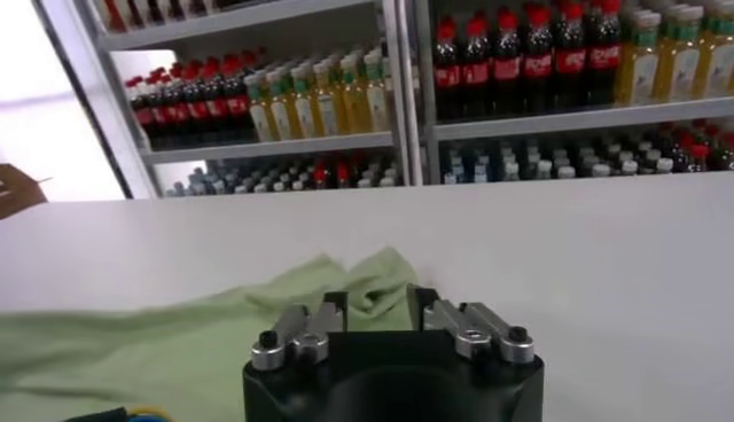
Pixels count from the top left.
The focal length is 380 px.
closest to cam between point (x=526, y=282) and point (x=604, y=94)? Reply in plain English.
Point (x=526, y=282) sits closer.
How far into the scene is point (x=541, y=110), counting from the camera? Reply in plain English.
About 93.3 cm.
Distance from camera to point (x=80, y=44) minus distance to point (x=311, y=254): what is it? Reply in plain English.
Approximately 143.8 cm.
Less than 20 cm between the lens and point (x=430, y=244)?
No.
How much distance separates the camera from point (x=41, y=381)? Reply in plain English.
About 30.6 cm from the camera.
